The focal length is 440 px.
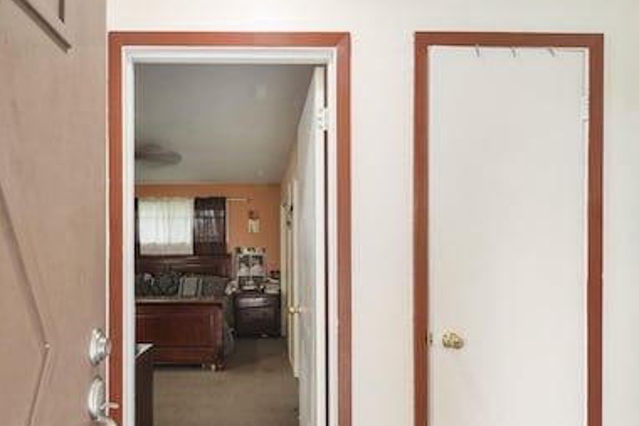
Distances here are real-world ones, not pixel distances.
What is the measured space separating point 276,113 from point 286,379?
2.56 metres

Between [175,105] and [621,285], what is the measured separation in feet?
10.8

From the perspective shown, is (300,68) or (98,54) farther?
(300,68)

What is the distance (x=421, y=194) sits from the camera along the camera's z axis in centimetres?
181

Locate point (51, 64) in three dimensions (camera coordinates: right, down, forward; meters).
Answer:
(-0.48, -0.26, 0.73)

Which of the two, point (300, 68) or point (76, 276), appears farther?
point (300, 68)

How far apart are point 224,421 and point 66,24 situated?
2987mm

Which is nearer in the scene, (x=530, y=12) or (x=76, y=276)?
(x=76, y=276)

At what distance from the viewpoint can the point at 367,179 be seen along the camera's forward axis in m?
1.81

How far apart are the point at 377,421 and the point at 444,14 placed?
1638 mm

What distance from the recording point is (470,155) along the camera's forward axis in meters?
1.85

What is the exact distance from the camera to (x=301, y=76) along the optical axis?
3.31 metres

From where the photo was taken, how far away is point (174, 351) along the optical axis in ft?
14.4

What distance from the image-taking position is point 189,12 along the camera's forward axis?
1.74 metres

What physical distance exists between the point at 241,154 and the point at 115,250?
401 centimetres

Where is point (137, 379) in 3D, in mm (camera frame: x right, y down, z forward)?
(-851, 773, 1891)

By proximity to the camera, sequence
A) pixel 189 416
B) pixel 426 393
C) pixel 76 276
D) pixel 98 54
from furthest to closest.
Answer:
pixel 189 416
pixel 426 393
pixel 98 54
pixel 76 276

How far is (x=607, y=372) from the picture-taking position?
6.29 ft

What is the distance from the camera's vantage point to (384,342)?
5.83 feet

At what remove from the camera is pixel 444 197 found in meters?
1.83

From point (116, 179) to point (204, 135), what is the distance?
10.4 ft

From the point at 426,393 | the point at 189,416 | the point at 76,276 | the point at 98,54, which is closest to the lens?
the point at 76,276

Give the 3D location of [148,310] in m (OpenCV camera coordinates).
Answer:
(-1.82, 1.04, 4.39)
